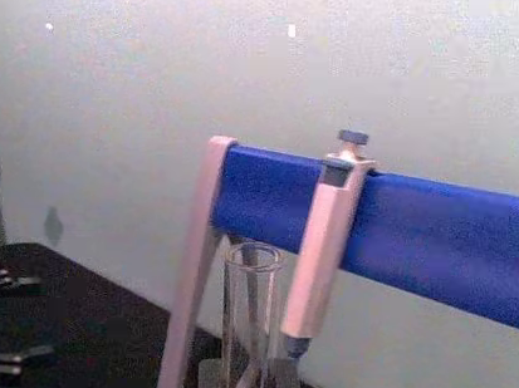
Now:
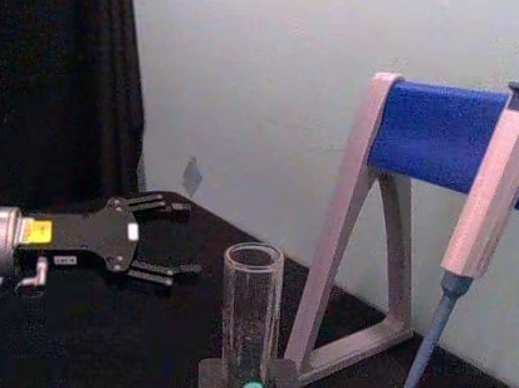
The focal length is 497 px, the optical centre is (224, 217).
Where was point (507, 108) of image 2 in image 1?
[321, 181]
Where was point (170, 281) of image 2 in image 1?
[18, 369]
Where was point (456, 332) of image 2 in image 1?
[315, 367]
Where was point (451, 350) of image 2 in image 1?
[314, 386]
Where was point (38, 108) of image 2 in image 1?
out of view
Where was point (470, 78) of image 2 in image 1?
[301, 134]
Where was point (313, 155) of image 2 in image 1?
[170, 204]
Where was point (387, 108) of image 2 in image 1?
[225, 170]
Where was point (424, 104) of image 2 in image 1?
[257, 169]
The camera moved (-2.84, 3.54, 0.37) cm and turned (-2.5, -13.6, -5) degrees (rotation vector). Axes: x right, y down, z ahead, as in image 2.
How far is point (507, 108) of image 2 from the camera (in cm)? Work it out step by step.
Same point in image 1: (321, 181)
Lens distortion: small
Corrected for the turn = (321, 181) rotated by (2.5, 13.6, 5) degrees = (457, 170)
Disparity in y = 170 − 108 = 62 px
Pixels from centre = 170 − 217 = -47 px
Depth = (focal length × move down − pixels from centre × move ahead) / disparity = (497 × 3.54 − (-47) × 0.37) / 62 = (1759.38 − (-17.39)) / 62 = 1776.77 / 62 = 28.7 cm
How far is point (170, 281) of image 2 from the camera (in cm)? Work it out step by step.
Same point in image 1: (18, 369)
Lens distortion: small
Corrected for the turn = (18, 369) rotated by (2.5, 13.6, 5) degrees = (137, 324)
Disparity in y = 324 − 281 = 43 px
Pixels from centre = 324 − 217 = 107 px
Depth = (focal length × move down − pixels from centre × move ahead) / disparity = (497 × 3.54 − 107 × 0.37) / 43 = (1759.38 − 39.59) / 43 = 1719.79 / 43 = 40.0 cm
